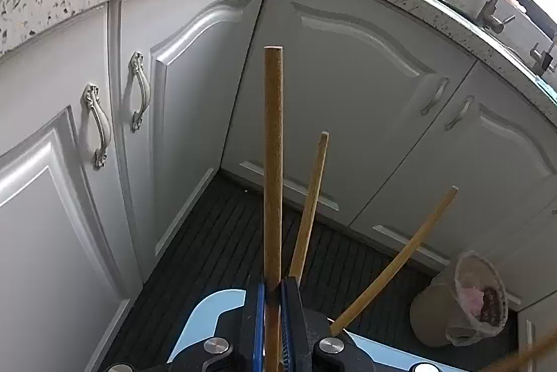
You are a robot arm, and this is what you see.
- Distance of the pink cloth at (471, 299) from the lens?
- roughly 31.4 inches
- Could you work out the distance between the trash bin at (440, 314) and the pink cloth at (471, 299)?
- roughly 5.4 inches
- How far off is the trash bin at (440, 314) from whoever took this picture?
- roughly 30.5 inches
